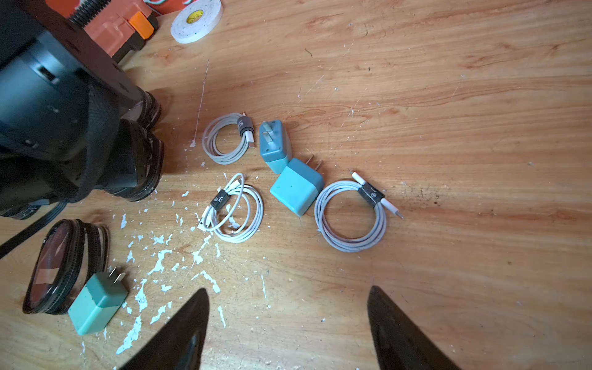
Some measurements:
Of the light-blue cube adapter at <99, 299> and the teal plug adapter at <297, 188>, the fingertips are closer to the teal plug adapter.
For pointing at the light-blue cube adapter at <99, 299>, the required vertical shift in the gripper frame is down.
